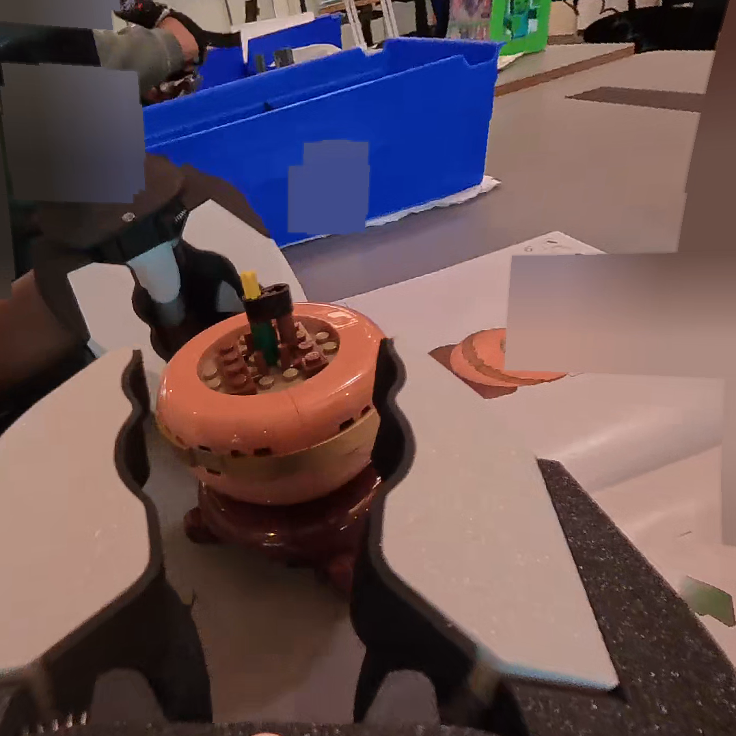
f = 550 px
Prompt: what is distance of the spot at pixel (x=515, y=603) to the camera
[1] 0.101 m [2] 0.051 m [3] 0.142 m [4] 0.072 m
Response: [4] 0.072 m

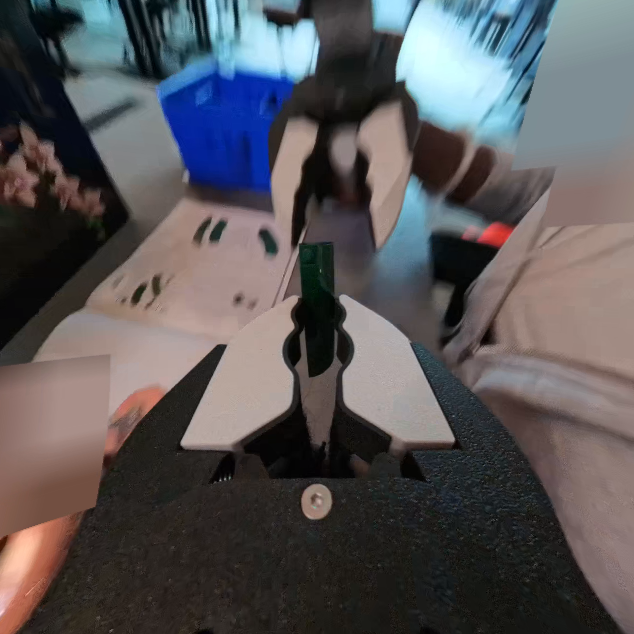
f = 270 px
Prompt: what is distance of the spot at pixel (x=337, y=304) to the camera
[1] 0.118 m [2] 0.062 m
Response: [1] 0.118 m

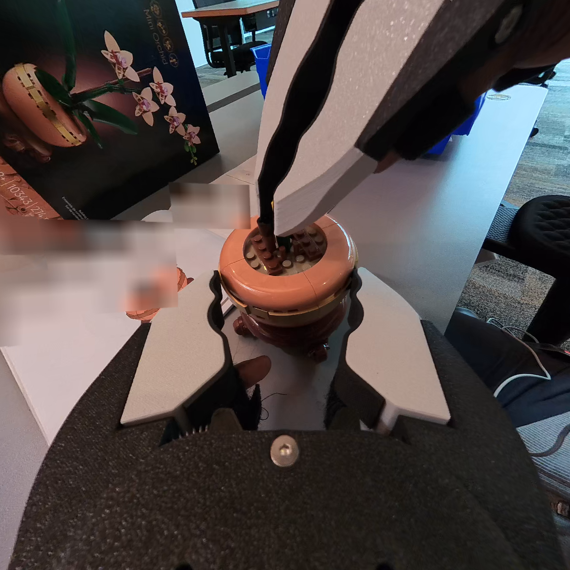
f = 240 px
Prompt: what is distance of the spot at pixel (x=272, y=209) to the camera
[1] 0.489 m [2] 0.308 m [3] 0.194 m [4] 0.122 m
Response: [4] 0.122 m

